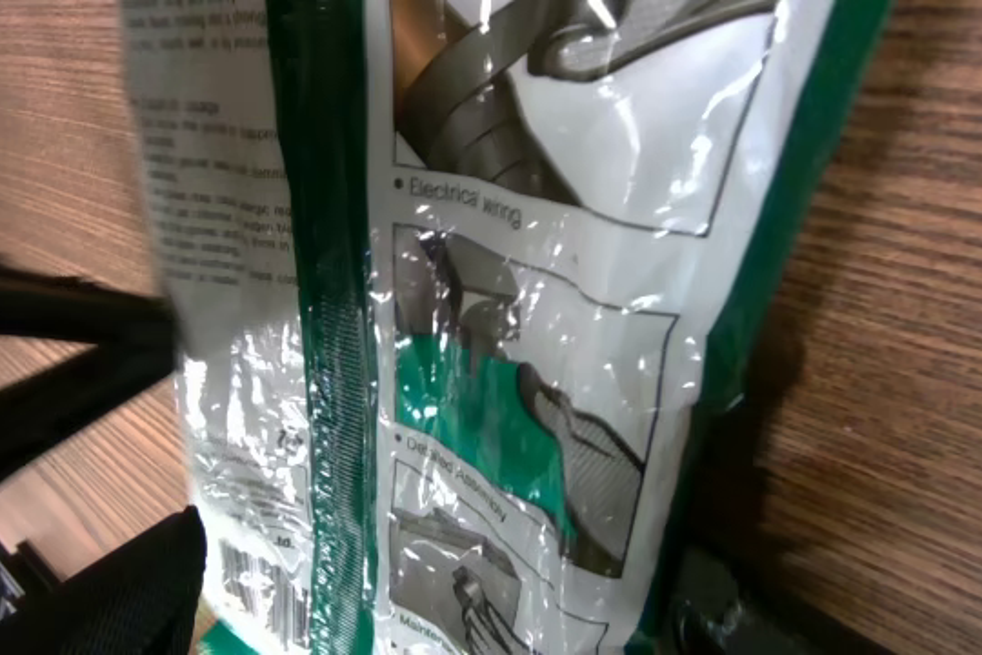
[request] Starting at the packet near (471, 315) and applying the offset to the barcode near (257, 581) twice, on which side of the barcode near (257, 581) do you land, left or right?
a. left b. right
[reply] a
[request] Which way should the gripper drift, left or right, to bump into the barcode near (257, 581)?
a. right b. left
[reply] b
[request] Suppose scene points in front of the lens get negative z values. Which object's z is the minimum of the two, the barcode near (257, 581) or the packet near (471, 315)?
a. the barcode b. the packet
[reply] a
